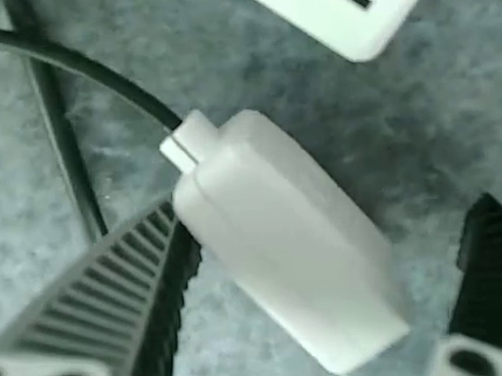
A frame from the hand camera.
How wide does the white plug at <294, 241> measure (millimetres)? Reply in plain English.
To grasp the white plug at <294, 241>, the gripper must open about 26 millimetres.

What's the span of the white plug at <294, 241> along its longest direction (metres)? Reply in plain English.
Lengthwise, the white plug at <294, 241> comes in at around 0.052 metres.

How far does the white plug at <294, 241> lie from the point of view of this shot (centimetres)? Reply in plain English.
The camera is separated from the white plug at <294, 241> by 9.1 centimetres.

